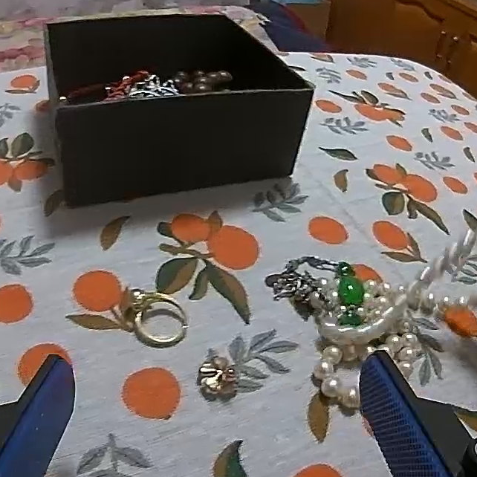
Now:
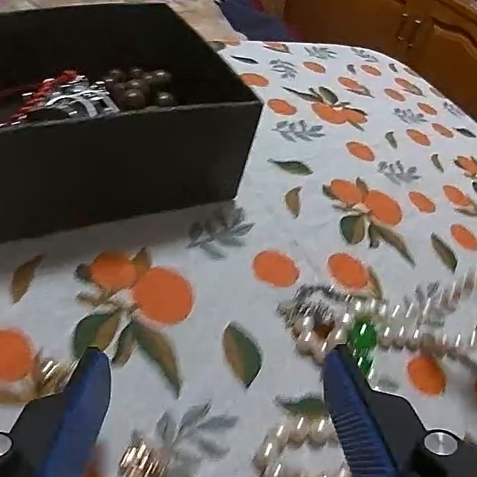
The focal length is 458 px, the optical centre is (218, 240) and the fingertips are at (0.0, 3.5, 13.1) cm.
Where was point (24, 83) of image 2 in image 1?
[104, 80]
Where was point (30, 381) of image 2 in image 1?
[119, 310]
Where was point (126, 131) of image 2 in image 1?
[202, 112]
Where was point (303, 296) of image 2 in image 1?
[352, 253]
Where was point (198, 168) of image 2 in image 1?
[258, 151]
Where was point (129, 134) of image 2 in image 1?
[204, 115]
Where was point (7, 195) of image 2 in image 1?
[99, 165]
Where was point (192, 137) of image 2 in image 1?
[255, 118]
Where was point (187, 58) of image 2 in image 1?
[245, 60]
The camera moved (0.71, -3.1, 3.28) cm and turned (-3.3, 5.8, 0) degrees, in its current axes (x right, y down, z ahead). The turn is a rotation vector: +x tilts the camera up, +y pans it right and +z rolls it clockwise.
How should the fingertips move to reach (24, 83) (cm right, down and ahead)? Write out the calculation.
Match in image 1: (104, 80)
Lens distortion: too large to triangulate
Depth ~ 24.7 cm
Right of the camera ~ -11.7 cm
Down from the camera ~ -9.5 cm
Offset = (right, down, depth) - fingertips = (-11.7, -9.5, 24.7) - (0.0, 3.5, 13.1) = (-11.7, -13.0, 11.6) cm
Would the fingertips close on that exact spot? no
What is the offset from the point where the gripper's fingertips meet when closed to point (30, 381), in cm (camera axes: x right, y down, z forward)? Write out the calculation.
Match in image 1: (119, 310)
Lens distortion: too large to triangulate
Depth ~ 14.4 cm
Right of the camera ~ -6.5 cm
Down from the camera ~ 4.9 cm
Offset = (right, down, depth) - fingertips = (-6.5, 4.9, 14.4) - (0.0, 3.5, 13.1) = (-6.5, 1.4, 1.3) cm
Would the fingertips close on that exact spot? no
